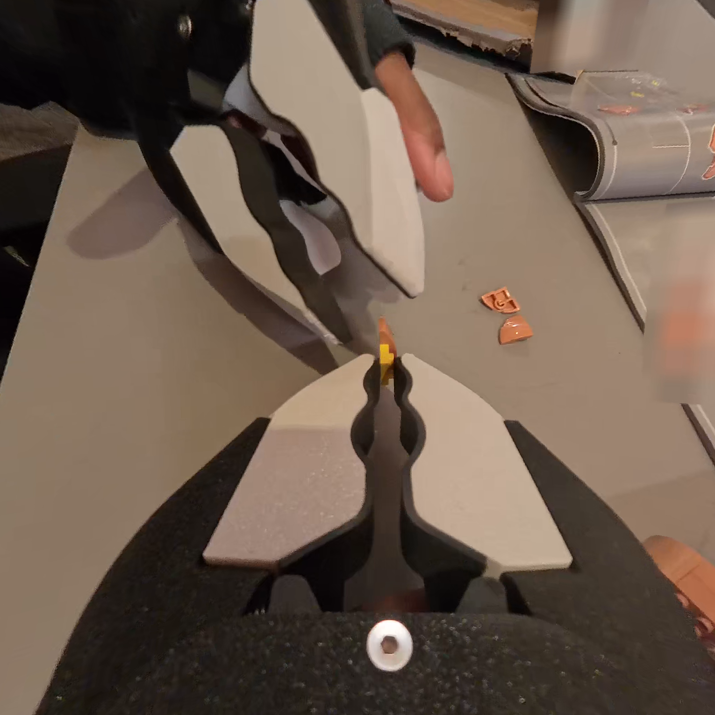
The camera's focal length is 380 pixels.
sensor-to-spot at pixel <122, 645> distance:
5.2cm
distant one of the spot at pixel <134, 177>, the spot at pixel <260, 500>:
the spot at pixel <134, 177>
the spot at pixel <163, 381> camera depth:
18.4cm
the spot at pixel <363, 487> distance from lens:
7.5cm
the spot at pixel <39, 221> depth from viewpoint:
37.1cm
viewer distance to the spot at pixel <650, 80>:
31.1cm
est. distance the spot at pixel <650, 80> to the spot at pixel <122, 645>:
46.5cm
